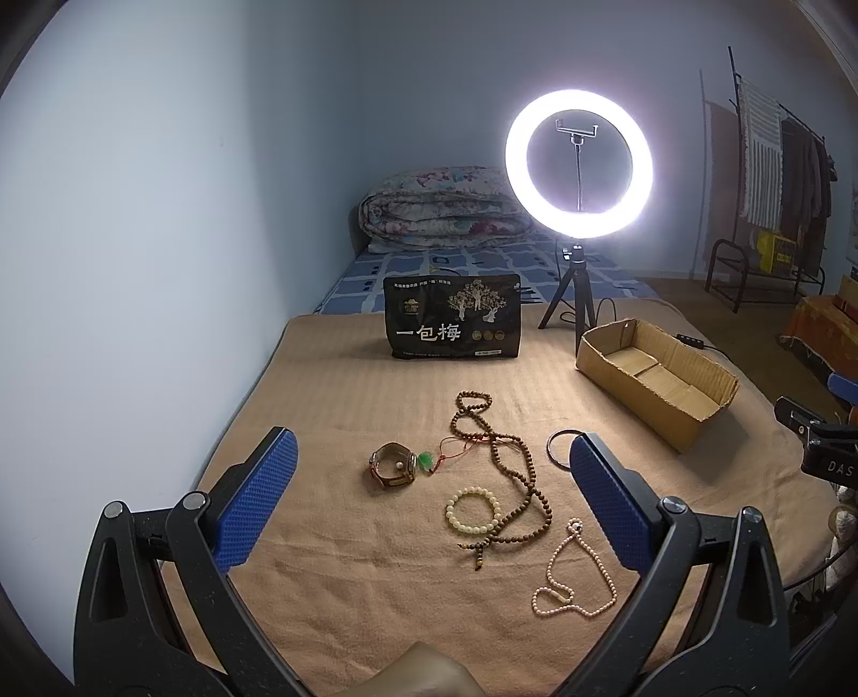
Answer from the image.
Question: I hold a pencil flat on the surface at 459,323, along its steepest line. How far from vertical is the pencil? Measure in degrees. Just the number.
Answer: 16

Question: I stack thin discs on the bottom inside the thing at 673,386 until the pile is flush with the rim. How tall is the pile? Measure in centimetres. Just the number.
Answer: 5.8

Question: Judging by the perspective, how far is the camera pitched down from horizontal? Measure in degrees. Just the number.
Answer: 31

